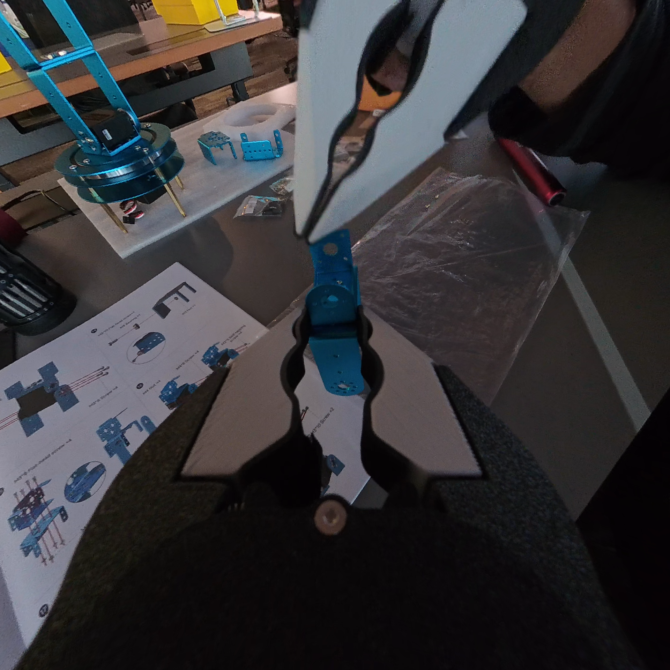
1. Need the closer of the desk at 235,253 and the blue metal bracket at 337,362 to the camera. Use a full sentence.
In the comparison between the desk at 235,253 and the blue metal bracket at 337,362, the closer to the camera is the blue metal bracket.
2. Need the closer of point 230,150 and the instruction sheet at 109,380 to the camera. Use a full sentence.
In the comparison between point 230,150 and the instruction sheet at 109,380, the closer to the camera is the instruction sheet at 109,380.
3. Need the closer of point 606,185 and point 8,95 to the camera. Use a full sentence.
In the comparison between point 606,185 and point 8,95, the closer to the camera is point 606,185.
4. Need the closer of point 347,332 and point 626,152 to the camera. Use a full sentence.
In the comparison between point 347,332 and point 626,152, the closer to the camera is point 347,332.
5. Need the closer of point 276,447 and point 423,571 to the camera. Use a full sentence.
In the comparison between point 276,447 and point 423,571, the closer to the camera is point 423,571.
